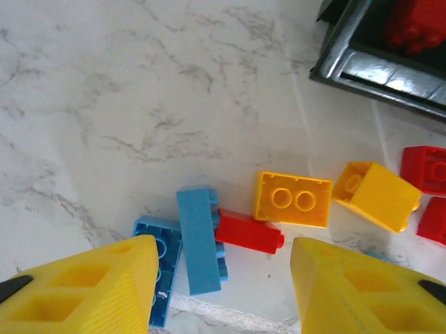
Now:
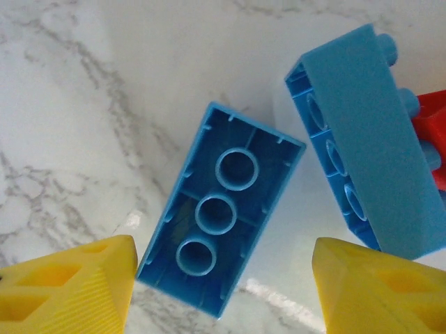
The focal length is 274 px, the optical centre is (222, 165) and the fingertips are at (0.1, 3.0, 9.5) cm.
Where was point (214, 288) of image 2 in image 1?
[157, 312]
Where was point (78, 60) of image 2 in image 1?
[59, 204]
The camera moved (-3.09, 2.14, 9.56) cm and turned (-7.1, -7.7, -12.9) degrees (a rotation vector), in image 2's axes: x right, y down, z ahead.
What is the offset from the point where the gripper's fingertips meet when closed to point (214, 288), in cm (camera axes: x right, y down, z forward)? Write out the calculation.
Match in image 1: (157, 312)
Lens distortion: small
With the camera's turn undone = (157, 312) rotated by (7.1, 7.7, 12.9) degrees = (172, 255)
Disparity in x = 172 - 214 = -42 px
Pixels from centre = 172 - 222 = -50 px
Depth = (focal length * move right - pixels from centre * move ahead) / disparity = (274 * (-3.09) - (-50) * 9.56) / (-42) = (-846.66 - (-478)) / (-42) = -368.66 / (-42) = 8.8 cm
Right of the camera = (x - centre x) * depth / focal length = (214 - 222) * 8.8 / 274 = -0.3 cm
Down from the camera = (y - centre y) * depth / focal length = (288 - 165) * 8.8 / 274 = 4.0 cm
From the fingertips = (right, down, depth) - fingertips = (-0.3, 4.0, 8.8) - (0.1, 3.0, 9.5) = (-0.4, 1.0, -0.7) cm
Between the fingers? yes
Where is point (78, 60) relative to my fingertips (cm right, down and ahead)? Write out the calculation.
Match in image 1: (59, 204)
Lens distortion: small
With the camera's turn undone = (59, 204) rotated by (7.1, 7.7, 12.9) degrees = (105, 138)
Disparity in y = 138 - 60 = 78 px
Pixels from centre = 138 - 165 = -27 px
Depth = (focal length * move down - pixels from centre * move ahead) / disparity = (274 * 2.14 - (-27) * 9.56) / 78 = (586.36 - (-258.12)) / 78 = 844.48 / 78 = 10.8 cm
Right of the camera = (x - centre x) * depth / focal length = (78 - 222) * 10.8 / 274 = -5.7 cm
Down from the camera = (y - centre y) * depth / focal length = (60 - 165) * 10.8 / 274 = -4.1 cm
From the fingertips = (right, down, depth) - fingertips = (-5.7, -4.1, 10.8) - (0.1, 3.0, 9.5) = (-5.8, -7.1, 1.3) cm
Between the fingers? no
